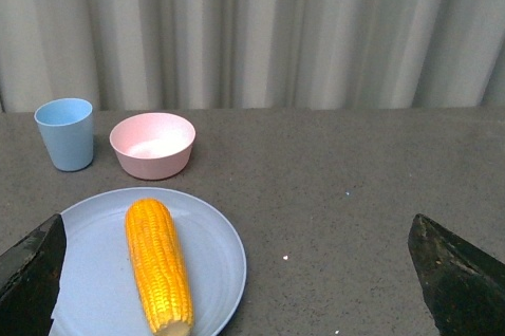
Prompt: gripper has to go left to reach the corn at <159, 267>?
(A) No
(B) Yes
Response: B

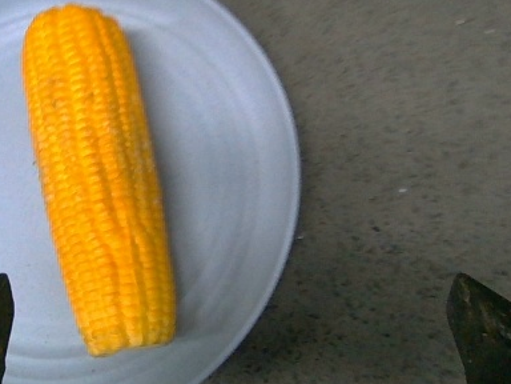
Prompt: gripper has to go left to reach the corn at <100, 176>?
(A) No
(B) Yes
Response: B

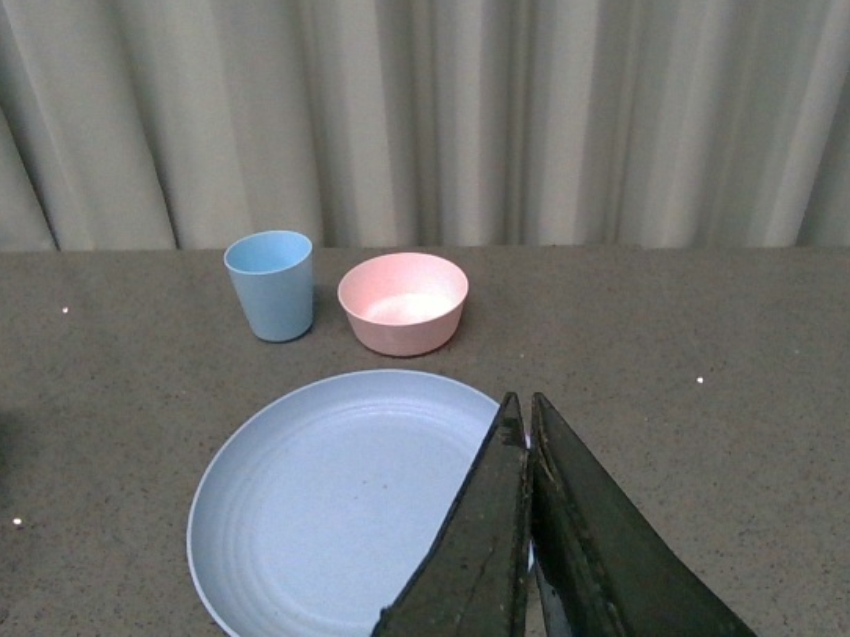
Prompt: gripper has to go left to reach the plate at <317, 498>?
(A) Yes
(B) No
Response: A

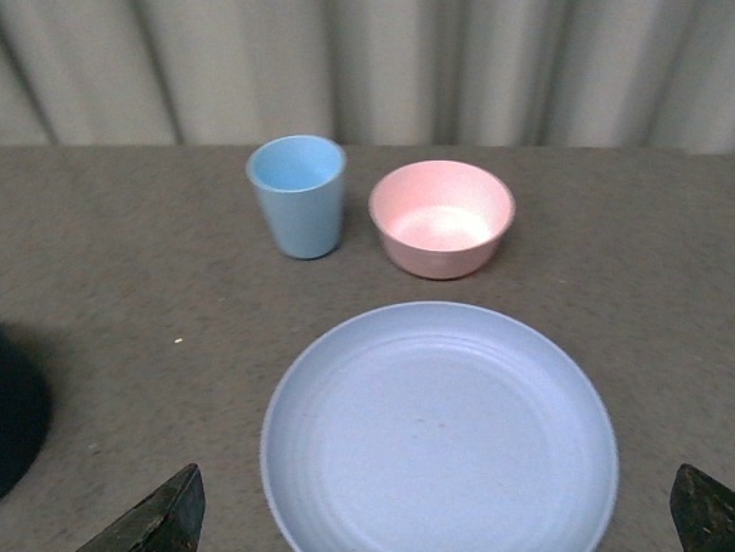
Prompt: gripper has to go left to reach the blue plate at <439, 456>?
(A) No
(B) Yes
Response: A

